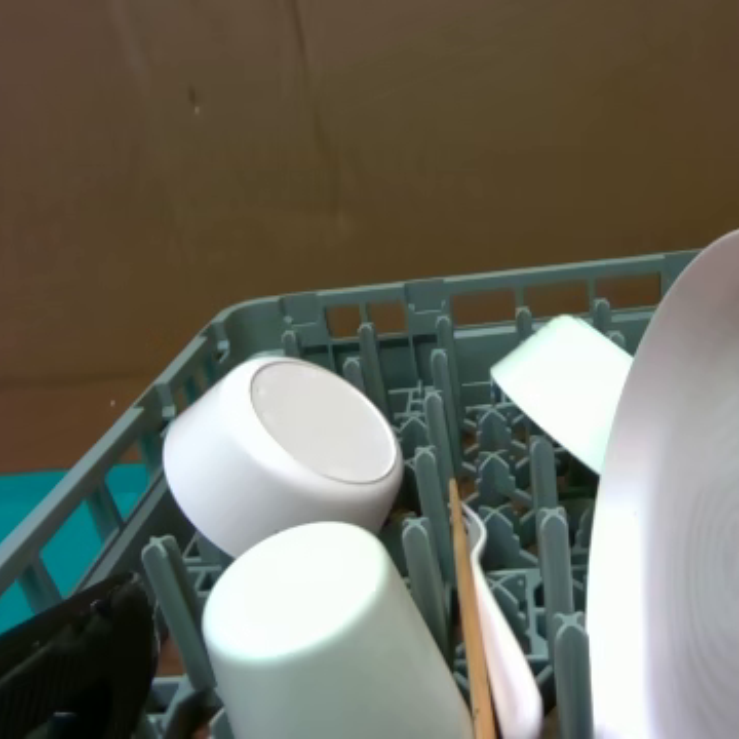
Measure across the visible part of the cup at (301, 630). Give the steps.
True size ≈ 6.5 cm
Edges: (202, 630), (425, 630)
Size in the image = 425 − 202 = 223 px
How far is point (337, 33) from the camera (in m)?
0.529
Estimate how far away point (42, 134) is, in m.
0.573
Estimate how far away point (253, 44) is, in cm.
53.4
